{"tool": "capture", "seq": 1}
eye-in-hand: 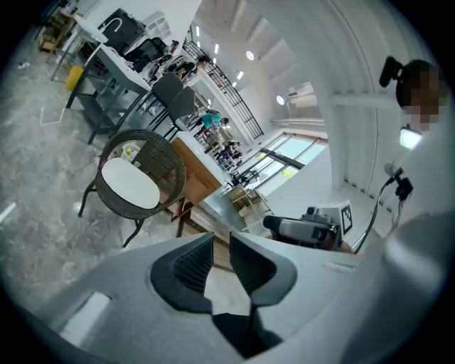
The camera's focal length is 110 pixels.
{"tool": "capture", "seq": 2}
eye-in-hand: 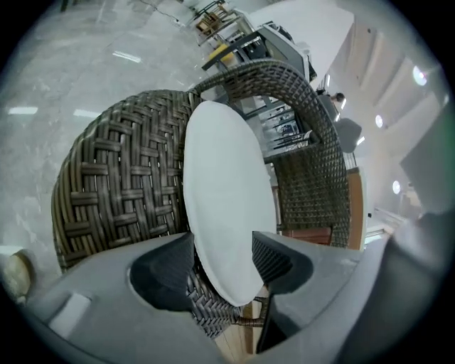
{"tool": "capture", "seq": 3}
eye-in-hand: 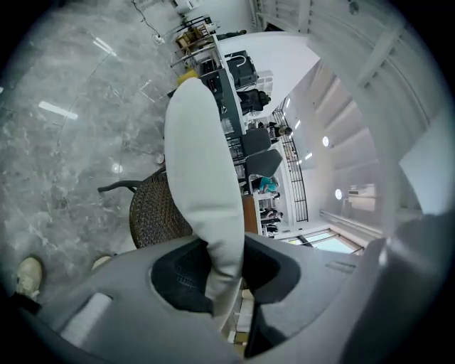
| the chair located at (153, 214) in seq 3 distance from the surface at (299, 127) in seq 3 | 736 cm |
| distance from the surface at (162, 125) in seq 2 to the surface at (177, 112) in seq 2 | 3 cm |
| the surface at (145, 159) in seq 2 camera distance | 7 cm |
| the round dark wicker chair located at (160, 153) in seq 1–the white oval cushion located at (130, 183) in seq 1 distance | 29 cm |
